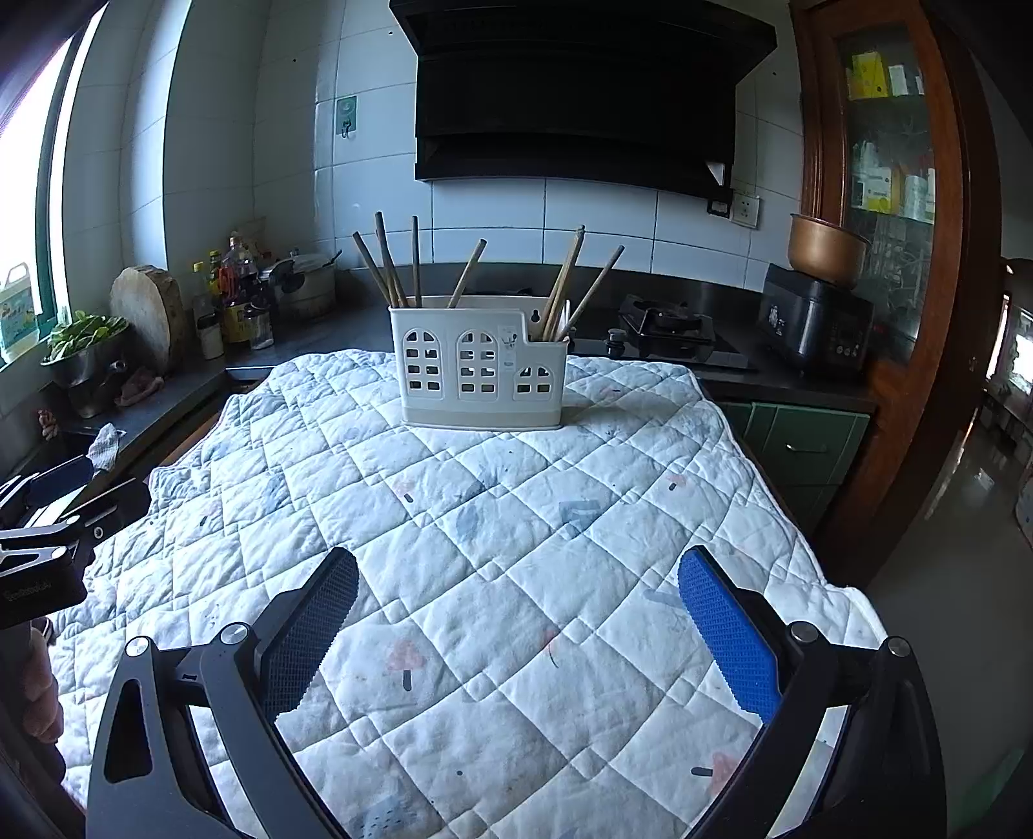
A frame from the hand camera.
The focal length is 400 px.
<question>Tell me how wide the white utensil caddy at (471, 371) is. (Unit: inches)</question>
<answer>7.3 inches.</answer>
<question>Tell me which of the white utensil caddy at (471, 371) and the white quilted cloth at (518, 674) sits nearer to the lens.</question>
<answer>The white quilted cloth.</answer>
